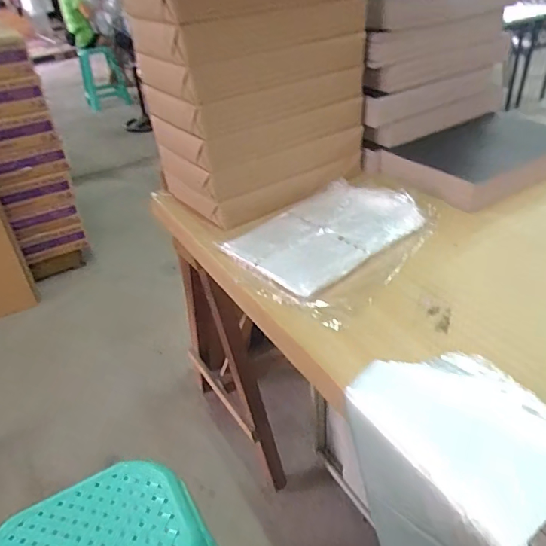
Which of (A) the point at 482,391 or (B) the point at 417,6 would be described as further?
(B) the point at 417,6

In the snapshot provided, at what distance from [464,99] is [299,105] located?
0.550m

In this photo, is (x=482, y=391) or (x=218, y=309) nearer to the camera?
(x=482, y=391)

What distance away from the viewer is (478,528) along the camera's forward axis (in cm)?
43.2

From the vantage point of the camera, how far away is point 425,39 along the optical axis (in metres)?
1.078

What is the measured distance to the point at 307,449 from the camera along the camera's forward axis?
1488 mm

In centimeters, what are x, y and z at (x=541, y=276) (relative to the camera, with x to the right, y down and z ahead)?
(43.8, 0.5, 74.5)

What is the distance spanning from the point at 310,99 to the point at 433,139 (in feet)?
1.711

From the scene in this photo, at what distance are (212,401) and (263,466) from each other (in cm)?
30.4

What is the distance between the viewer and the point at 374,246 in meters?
0.831

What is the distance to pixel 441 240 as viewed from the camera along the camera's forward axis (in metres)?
0.838

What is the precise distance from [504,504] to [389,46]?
932 millimetres

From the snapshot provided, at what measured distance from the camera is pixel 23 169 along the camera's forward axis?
2315 millimetres

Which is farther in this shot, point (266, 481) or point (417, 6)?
point (266, 481)

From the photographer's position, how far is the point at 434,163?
1349 mm

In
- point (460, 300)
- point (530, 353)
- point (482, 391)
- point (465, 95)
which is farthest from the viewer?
point (465, 95)

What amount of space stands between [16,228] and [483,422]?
103.65 inches

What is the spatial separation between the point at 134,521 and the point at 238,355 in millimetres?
612

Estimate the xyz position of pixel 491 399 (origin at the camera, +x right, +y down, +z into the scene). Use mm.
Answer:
(259, 150, 540)

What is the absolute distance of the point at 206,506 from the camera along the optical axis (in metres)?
1.498

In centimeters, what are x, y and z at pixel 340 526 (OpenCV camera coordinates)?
(20.7, 77.6, 139.5)

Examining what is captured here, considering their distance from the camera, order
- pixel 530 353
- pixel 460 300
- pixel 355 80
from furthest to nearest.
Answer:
pixel 355 80
pixel 460 300
pixel 530 353

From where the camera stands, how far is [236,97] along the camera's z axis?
0.865m
